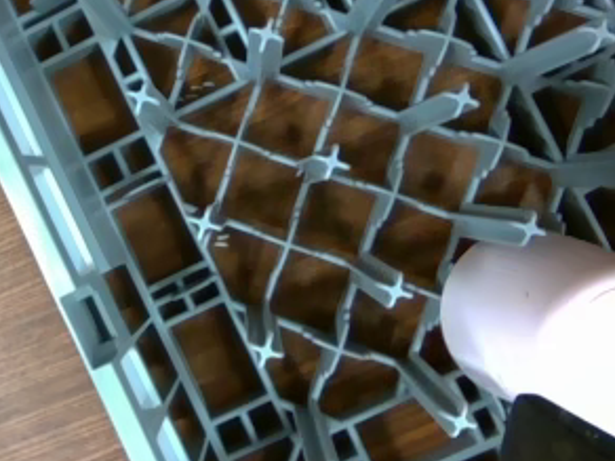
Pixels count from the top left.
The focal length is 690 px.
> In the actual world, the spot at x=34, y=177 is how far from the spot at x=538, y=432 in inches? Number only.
8.1
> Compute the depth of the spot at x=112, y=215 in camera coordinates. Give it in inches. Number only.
12.7
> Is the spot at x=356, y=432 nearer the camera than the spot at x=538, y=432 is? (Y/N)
N
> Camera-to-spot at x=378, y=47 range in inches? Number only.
13.2
